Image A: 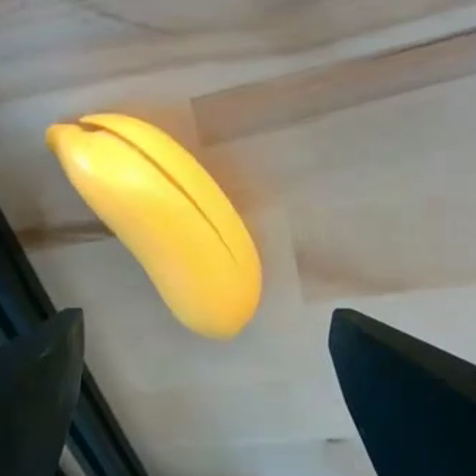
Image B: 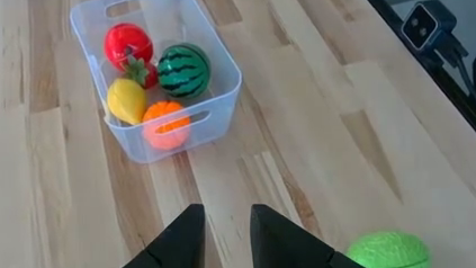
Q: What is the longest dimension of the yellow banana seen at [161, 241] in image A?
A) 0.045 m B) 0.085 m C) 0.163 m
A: B)
